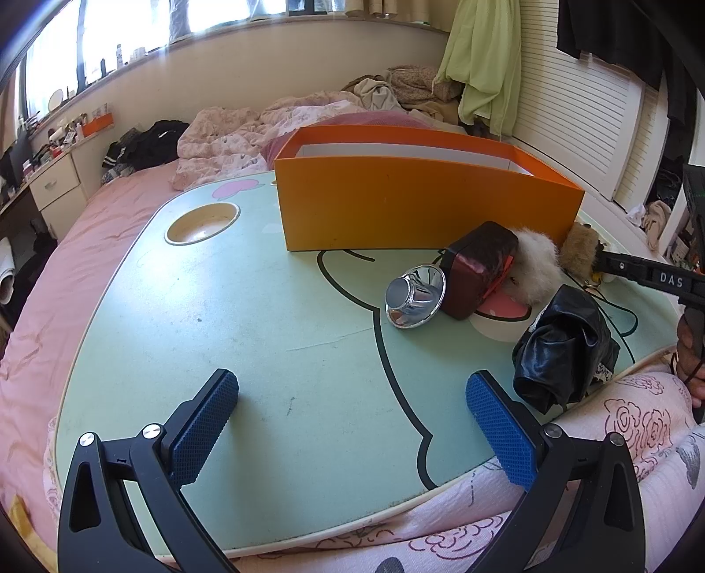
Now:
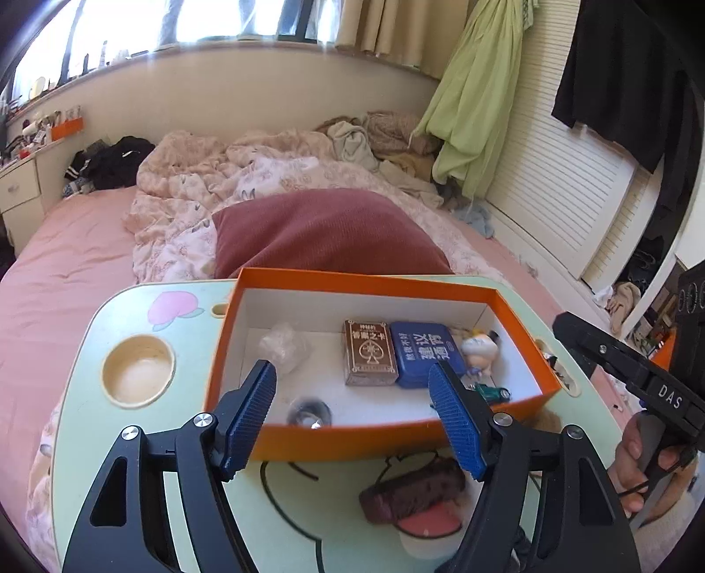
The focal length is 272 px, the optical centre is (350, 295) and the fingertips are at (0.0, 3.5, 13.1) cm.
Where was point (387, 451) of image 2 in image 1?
[439, 242]
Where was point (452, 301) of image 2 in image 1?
[479, 153]
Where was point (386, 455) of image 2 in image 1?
[438, 246]
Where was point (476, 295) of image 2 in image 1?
[499, 150]
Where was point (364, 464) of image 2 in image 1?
[418, 252]
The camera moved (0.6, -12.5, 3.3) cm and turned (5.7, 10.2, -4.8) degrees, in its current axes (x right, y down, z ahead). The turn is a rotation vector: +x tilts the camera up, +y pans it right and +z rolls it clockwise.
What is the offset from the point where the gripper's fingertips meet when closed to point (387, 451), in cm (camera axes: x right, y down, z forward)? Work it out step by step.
In image 1: (439, 242)
Lens distortion: too large to triangulate
Depth ≈ 15.4 cm
Right of the camera ≈ 2.4 cm
Down from the camera ≈ 10.1 cm
From the fingertips = (right, down, depth) − fingertips = (2.4, 10.1, 15.4) − (0.0, 3.5, 13.1) = (2.4, 6.6, 2.3) cm
Would the fingertips close on that exact spot? no
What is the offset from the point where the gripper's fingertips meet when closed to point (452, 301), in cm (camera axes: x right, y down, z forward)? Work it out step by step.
In image 1: (479, 153)
Lens distortion: too large to triangulate
Depth ≈ 24.8 cm
Right of the camera ≈ 9.8 cm
Down from the camera ≈ 0.5 cm
From the fingertips = (right, down, depth) − fingertips = (9.8, 0.5, 24.8) − (0.0, 3.5, 13.1) = (9.8, -3.0, 11.7) cm
Would the fingertips close on that exact spot? no
